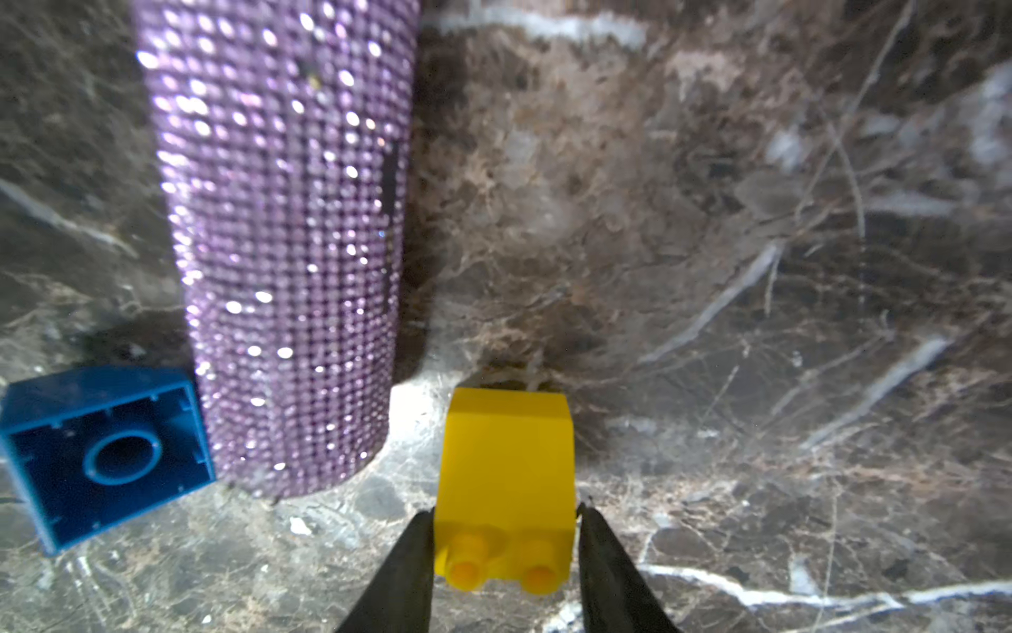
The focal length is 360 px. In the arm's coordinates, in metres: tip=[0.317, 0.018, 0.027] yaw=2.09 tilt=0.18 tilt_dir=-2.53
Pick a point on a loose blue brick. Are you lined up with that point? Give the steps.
Loose blue brick: pixel (105, 456)
Going straight down, the gripper lands at: (503, 528)
Offset right in the picture ~ -0.103 m
Offset up in the picture ~ 0.019 m
Picture right, in the arm's axes = (cos(yaw), sin(yaw)) = (cos(2.09), sin(2.09)) = (-0.496, 0.868)
Picture up, in the arm's axes = (-sin(yaw), cos(yaw)) = (-0.868, -0.496)
Move = offset right * picture right + offset up * picture up = -0.103 * (-0.496, 0.868) + 0.019 * (-0.868, -0.496) = (0.035, -0.099) m
New position = tip + move = (0.317, 0.018) + (0.035, -0.099) = (0.352, -0.081) m
Length of the move = sqrt(0.035**2 + (-0.099)**2) = 0.105 m
Lined up (within 0.02 m)? 0.105 >= 0.02, so no
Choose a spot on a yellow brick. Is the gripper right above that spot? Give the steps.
Yellow brick: pixel (507, 478)
Going straight down, the gripper lands at: (503, 528)
Offset right in the picture ~ 0.001 m
Offset up in the picture ~ 0.019 m
Picture right, in the arm's axes = (cos(yaw), sin(yaw)) = (cos(2.09), sin(2.09)) = (-0.496, 0.868)
Picture up, in the arm's axes = (-sin(yaw), cos(yaw)) = (-0.868, -0.496)
Move = offset right * picture right + offset up * picture up = 0.001 * (-0.496, 0.868) + 0.019 * (-0.868, -0.496) = (-0.017, -0.009) m
New position = tip + move = (0.317, 0.018) + (-0.017, -0.009) = (0.300, 0.009) m
Length of the move = sqrt((-0.017)**2 + (-0.009)**2) = 0.019 m
Lined up (within 0.02 m)? 0.019 < 0.02, so yes
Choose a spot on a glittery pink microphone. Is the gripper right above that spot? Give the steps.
Glittery pink microphone: pixel (285, 237)
Going straight down, the gripper lands at: (503, 528)
Offset right in the picture ~ -0.034 m
Offset up in the picture ~ 0.072 m
Picture right, in the arm's axes = (cos(yaw), sin(yaw)) = (cos(2.09), sin(2.09)) = (-0.496, 0.868)
Picture up, in the arm's axes = (-sin(yaw), cos(yaw)) = (-0.868, -0.496)
Move = offset right * picture right + offset up * picture up = -0.034 * (-0.496, 0.868) + 0.072 * (-0.868, -0.496) = (-0.046, -0.065) m
New position = tip + move = (0.317, 0.018) + (-0.046, -0.065) = (0.271, -0.047) m
Length of the move = sqrt((-0.046)**2 + (-0.065)**2) = 0.080 m
Lined up (within 0.02 m)? 0.080 >= 0.02, so no
